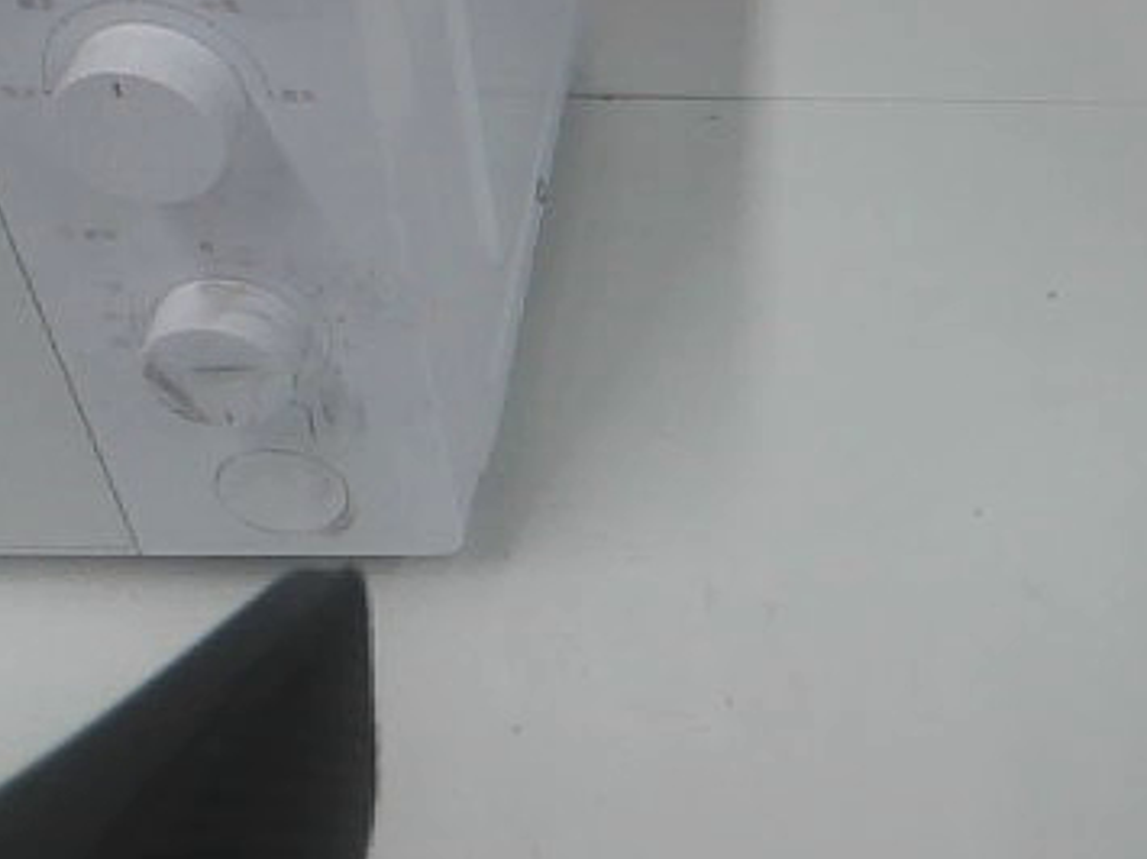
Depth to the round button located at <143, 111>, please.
~33.9 cm
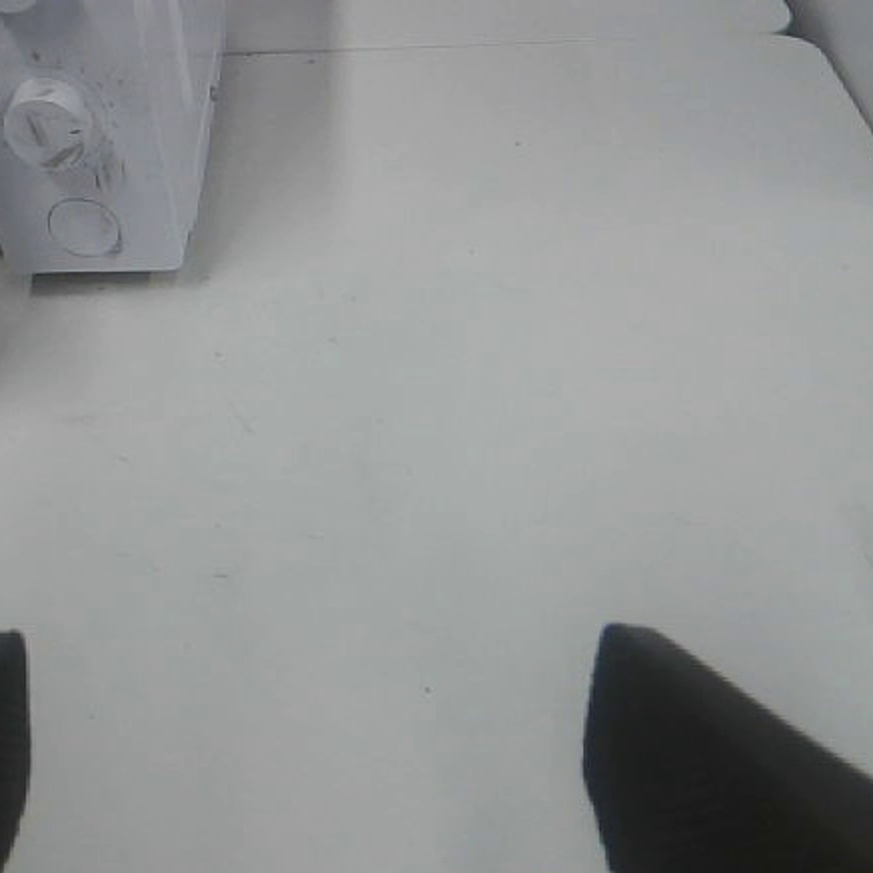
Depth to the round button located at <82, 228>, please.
~49.9 cm
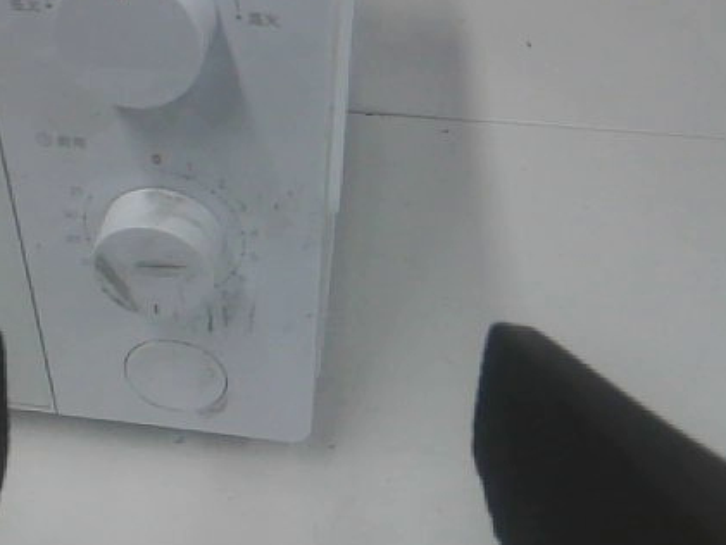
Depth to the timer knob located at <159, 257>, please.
~24.0 cm
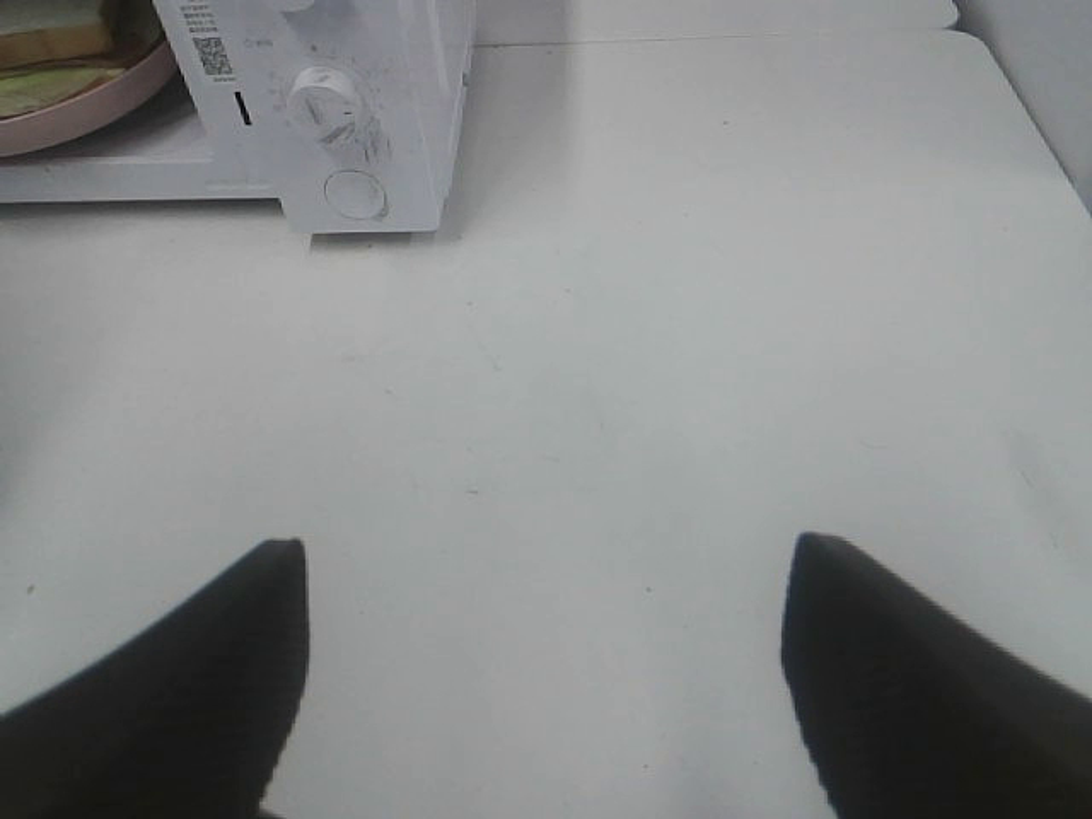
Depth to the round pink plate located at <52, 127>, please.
~50.1 cm
